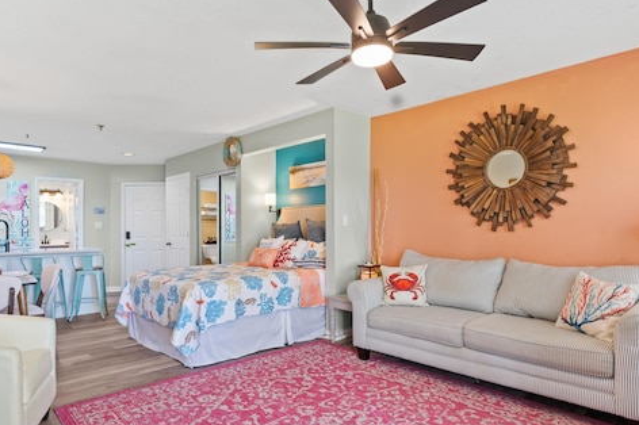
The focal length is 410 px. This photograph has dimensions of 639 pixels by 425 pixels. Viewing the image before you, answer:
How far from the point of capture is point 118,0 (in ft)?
7.89

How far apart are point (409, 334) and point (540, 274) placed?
1.14m

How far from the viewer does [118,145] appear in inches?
255

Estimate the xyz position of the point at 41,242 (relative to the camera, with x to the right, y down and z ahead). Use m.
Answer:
(-5.53, 0.62, 8.08)

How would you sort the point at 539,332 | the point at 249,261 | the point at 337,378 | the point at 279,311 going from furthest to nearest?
the point at 249,261, the point at 279,311, the point at 337,378, the point at 539,332

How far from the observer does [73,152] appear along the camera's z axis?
700cm

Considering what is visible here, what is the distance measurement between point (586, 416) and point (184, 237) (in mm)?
6311

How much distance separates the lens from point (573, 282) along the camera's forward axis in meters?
3.02

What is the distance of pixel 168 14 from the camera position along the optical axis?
256cm

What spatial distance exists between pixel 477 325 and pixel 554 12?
2113 mm

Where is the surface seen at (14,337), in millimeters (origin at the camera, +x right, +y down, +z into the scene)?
(-1825, 752, 2409)

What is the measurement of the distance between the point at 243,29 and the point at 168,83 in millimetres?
1345

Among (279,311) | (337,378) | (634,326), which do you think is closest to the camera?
(634,326)

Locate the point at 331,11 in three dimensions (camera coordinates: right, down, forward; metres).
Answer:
(0.07, -1.20, 2.50)

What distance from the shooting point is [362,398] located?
9.25 feet

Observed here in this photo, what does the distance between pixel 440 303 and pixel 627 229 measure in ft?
4.98

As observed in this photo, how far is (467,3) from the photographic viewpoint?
1840 mm

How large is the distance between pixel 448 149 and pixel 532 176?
873 mm

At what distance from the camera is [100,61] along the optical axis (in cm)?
326

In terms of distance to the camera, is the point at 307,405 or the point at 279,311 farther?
the point at 279,311

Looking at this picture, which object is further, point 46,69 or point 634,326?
point 46,69

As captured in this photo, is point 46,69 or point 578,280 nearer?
point 578,280

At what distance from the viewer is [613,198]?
10.3 feet
